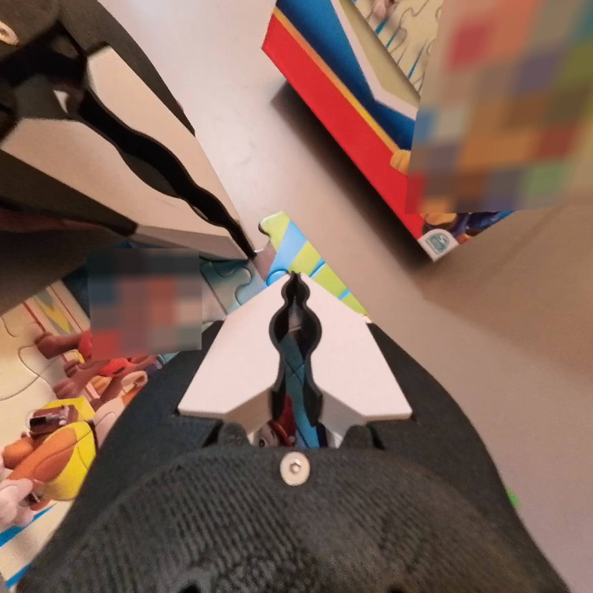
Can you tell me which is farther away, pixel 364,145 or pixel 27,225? pixel 364,145
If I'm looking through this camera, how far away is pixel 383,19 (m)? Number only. 0.12
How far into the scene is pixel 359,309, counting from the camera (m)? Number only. 0.16
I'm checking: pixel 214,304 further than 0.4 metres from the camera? No.
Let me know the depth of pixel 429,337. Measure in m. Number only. 0.16
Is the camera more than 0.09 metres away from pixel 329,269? Yes.
